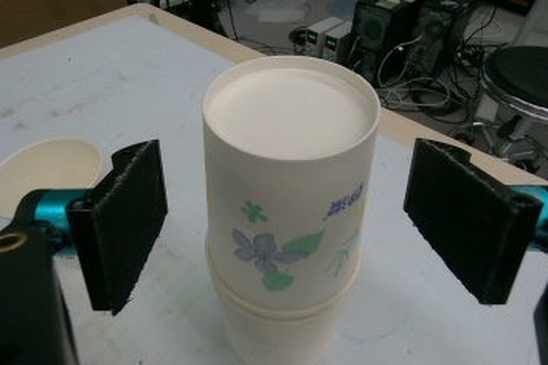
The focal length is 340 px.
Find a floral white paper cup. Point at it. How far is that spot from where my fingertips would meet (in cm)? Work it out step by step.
Where the fingertips would meet: pixel (285, 197), depth ≈ 11.2 cm
Floral white paper cup: pixel (292, 109), depth ≈ 10.4 cm
Forward = object depth − fingertip depth = 10.4 − 11.2 = -0.8 cm
Right of the fingertips ≈ 0.2 cm
Down from the fingertips ≈ -2.8 cm
Total distance = √(forward² + right² + down²) = √((-0.8)² + 0.2² + (-2.8)²) = 2.9 cm
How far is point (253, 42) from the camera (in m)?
1.92
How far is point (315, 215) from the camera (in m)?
0.10
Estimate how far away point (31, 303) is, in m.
0.05
